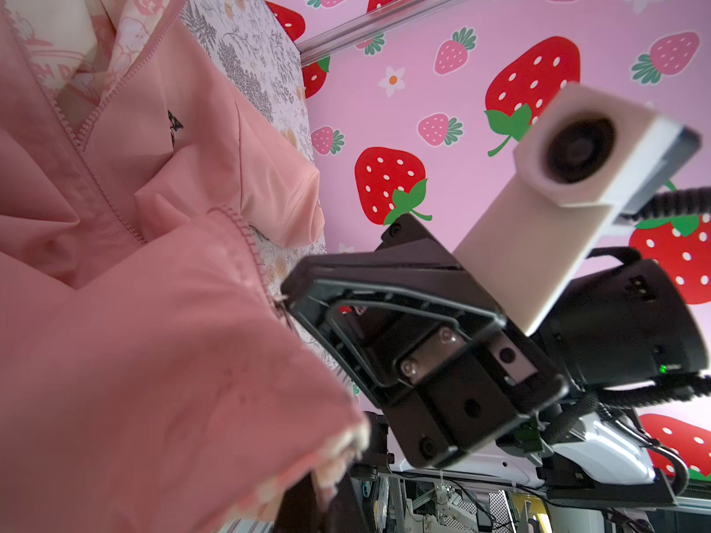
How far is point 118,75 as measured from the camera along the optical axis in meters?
0.196

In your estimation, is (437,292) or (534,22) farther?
(534,22)

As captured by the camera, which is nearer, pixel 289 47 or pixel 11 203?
pixel 11 203

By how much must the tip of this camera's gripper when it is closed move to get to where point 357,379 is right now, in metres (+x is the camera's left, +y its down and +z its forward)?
(-0.012, -0.010, 0.033)

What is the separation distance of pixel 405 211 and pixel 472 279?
63.2 cm

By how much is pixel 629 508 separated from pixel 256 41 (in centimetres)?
73.7

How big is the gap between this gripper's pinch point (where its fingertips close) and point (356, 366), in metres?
0.037

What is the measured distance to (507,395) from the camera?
11.6 centimetres

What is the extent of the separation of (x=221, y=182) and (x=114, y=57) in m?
0.122

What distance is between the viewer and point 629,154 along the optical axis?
0.314 ft

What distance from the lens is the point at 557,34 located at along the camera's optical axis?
0.648 m

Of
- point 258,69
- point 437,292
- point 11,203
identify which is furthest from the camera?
point 258,69

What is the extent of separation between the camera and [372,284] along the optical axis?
96mm

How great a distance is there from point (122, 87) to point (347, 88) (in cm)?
63.8

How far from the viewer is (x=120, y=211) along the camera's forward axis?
0.199 metres

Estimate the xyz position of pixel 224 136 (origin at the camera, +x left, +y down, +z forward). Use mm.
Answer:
(134, -122, 292)

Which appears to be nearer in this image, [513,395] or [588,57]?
[513,395]

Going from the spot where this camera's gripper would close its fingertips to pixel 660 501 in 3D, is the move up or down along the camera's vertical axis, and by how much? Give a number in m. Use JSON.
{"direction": "down", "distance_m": 0.139}

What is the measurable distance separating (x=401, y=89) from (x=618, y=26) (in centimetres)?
38.4

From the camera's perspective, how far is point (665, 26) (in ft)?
1.998

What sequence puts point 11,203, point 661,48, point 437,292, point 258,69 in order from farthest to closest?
point 661,48
point 258,69
point 11,203
point 437,292

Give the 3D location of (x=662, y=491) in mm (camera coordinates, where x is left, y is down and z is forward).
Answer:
(-271, 187, 291)

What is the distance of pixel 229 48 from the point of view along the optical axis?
42.4 cm

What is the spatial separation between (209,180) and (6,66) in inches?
6.23

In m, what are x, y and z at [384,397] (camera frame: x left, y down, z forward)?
(-0.012, 0.053, 0.128)

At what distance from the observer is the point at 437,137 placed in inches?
27.97

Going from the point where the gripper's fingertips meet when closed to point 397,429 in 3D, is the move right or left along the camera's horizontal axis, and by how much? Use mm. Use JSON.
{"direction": "right", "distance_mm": 29}
